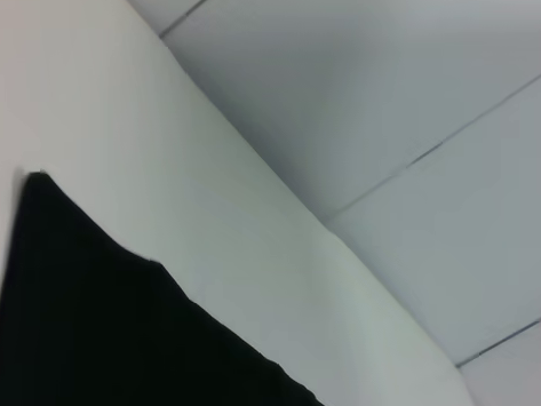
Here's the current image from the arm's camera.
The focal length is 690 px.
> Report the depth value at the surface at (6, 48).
About 484 mm
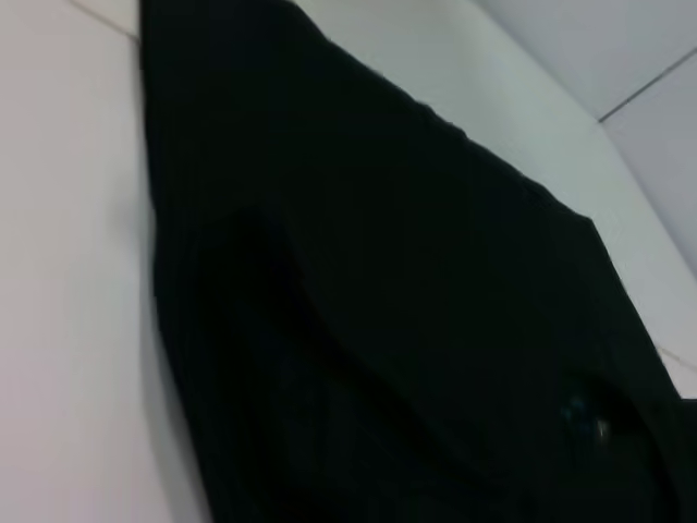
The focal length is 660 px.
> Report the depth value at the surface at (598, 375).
About 449 mm
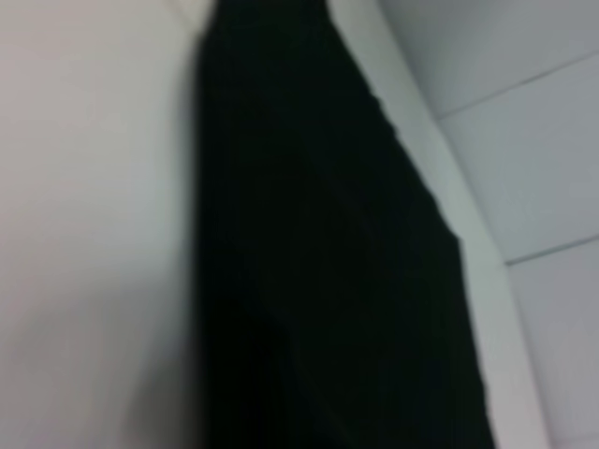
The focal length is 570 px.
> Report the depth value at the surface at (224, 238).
About 261 mm
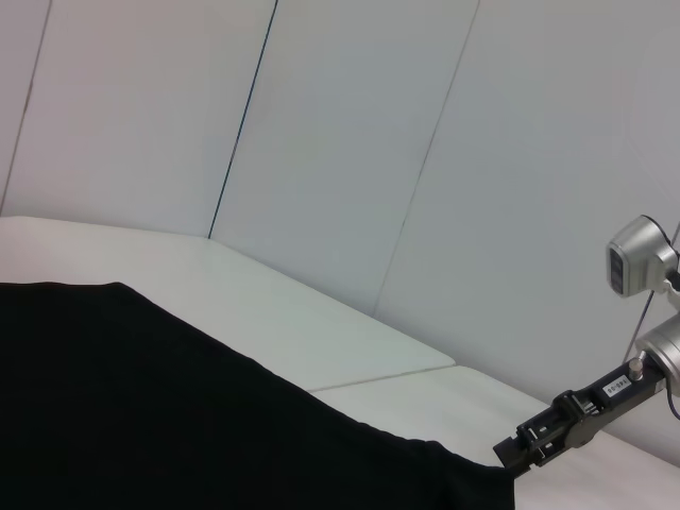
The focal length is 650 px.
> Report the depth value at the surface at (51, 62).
About 914 mm
